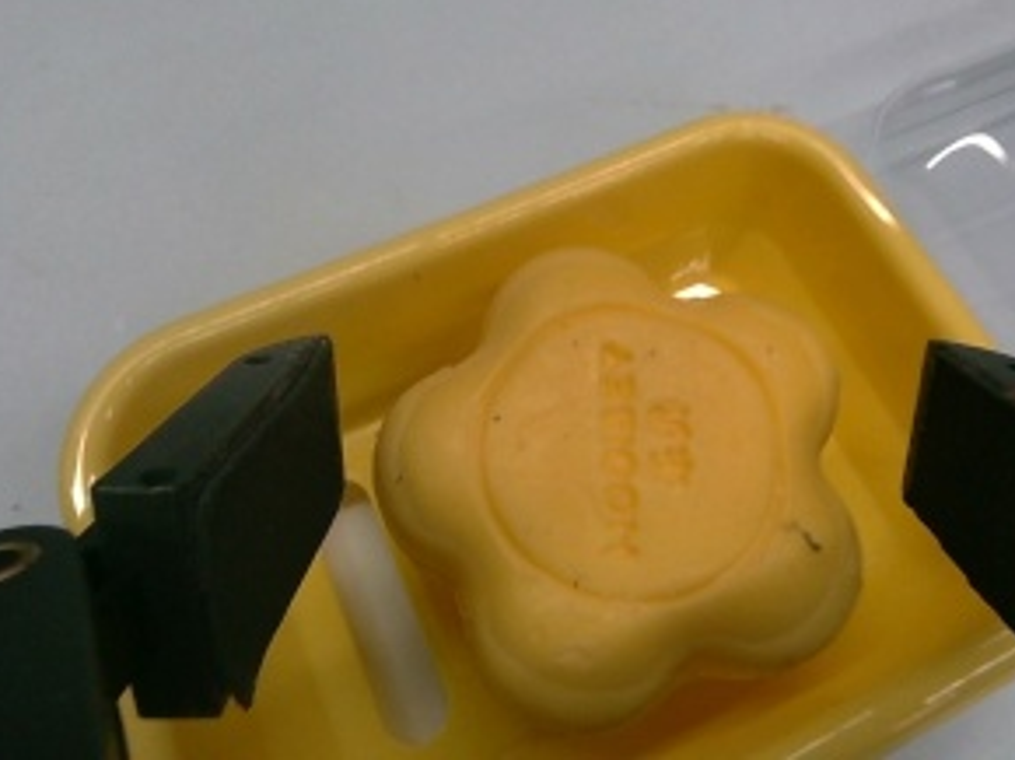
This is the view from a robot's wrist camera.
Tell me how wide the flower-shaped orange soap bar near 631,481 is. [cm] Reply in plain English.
To fit around the flower-shaped orange soap bar near 631,481, the fingers should spread 5.8 centimeters.
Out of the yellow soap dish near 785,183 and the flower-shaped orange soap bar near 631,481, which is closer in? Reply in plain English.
Looking at the yellow soap dish near 785,183 and the flower-shaped orange soap bar near 631,481, the camera sits closer to the flower-shaped orange soap bar.
